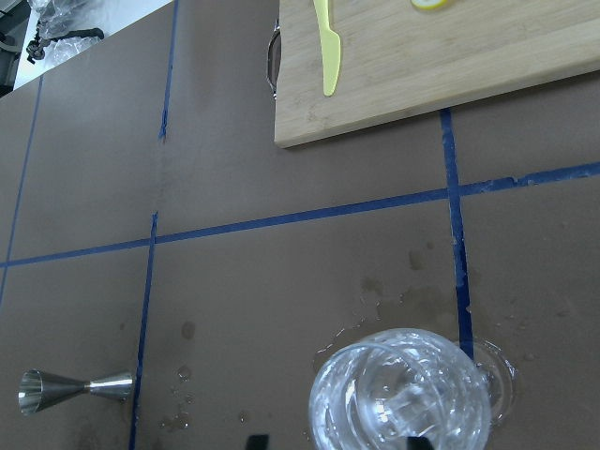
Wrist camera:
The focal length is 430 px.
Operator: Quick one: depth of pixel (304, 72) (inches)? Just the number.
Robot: 19.4
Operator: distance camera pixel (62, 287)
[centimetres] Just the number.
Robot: 68.3
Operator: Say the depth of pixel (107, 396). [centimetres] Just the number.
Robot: 53.3
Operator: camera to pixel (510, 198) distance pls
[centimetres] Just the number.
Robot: 36.1
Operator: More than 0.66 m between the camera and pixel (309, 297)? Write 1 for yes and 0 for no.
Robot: 0
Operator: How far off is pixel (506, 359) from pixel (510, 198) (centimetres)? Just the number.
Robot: 13.0
